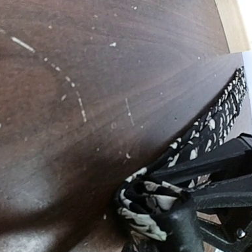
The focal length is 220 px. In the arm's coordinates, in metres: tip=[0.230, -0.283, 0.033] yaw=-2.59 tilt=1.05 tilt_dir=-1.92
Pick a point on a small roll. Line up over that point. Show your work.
Small roll: at (146, 199)
Spot straight below the gripper: (96, 237)
Offset right in the picture: about 0.007 m
Offset up in the picture: about 0.024 m
Picture right, in the arm's axes = (cos(yaw), sin(yaw)) = (cos(-2.59), sin(-2.59)) = (-0.852, -0.524)
Picture up, in the arm's axes = (-sin(yaw), cos(yaw)) = (0.524, -0.852)
Move = offset right * picture right + offset up * picture up = 0.007 * (-0.852, -0.524) + 0.024 * (0.524, -0.852) = (0.007, -0.024) m
Target = tip + move = (0.230, -0.283) + (0.007, -0.024) = (0.237, -0.307) m
Distance to move = sqrt(0.007^2 + (-0.024)^2) = 0.025 m
Lined up before moving (within 0.02 m)? 0.025 >= 0.02, so no
